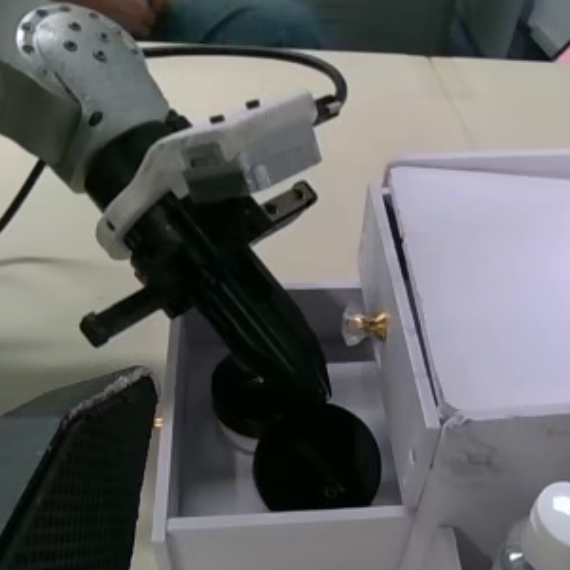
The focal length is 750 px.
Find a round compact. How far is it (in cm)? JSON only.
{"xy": [319, 455], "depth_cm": 31.4}
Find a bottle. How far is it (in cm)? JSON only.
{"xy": [546, 569], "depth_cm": 22.3}
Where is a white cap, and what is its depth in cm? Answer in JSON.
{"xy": [567, 525], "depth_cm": 21.7}
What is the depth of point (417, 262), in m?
0.292
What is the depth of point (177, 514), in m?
0.313
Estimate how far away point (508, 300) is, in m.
0.276
